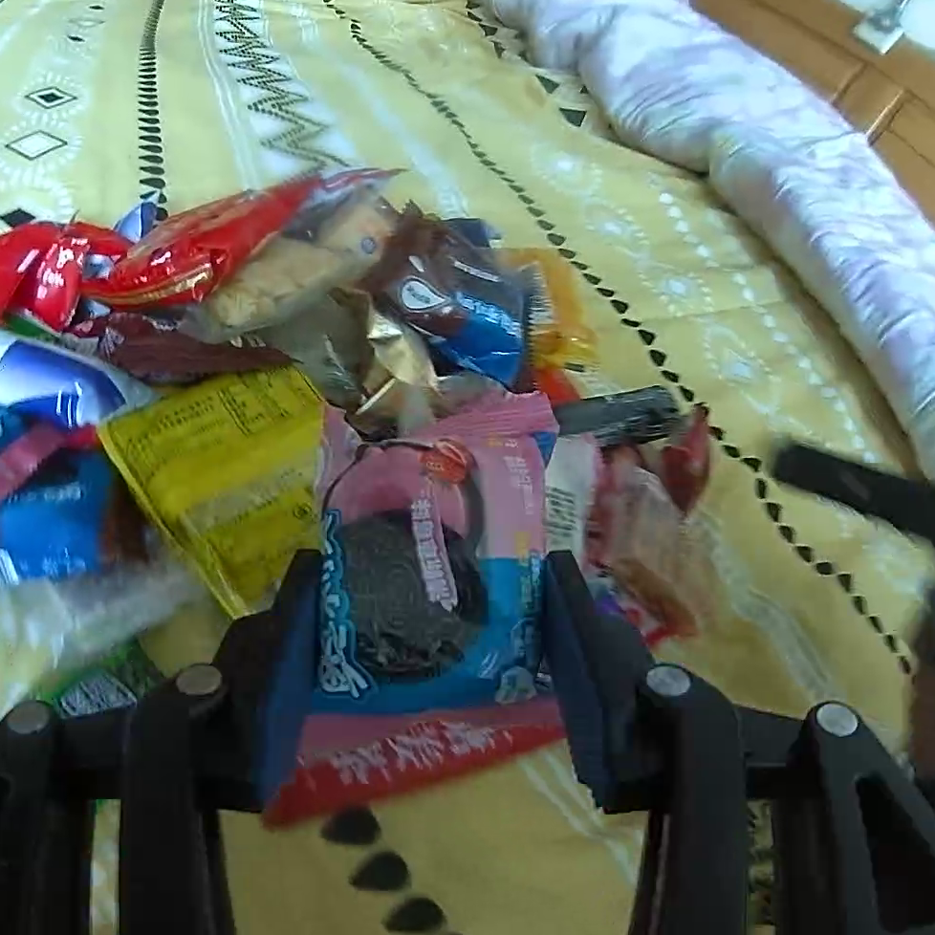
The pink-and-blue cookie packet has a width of 4.3 cm.
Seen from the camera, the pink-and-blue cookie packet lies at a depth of 10.5 cm.
